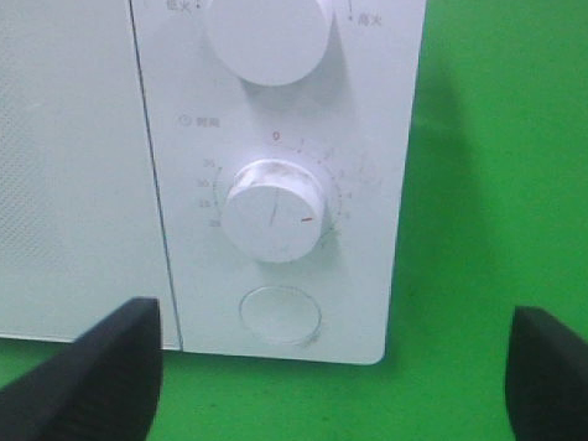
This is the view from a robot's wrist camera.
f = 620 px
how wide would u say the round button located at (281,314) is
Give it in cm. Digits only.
3.5
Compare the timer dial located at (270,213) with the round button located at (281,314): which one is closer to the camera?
timer dial
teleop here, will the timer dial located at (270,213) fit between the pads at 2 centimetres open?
nope
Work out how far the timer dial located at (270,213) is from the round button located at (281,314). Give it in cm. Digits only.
6.4
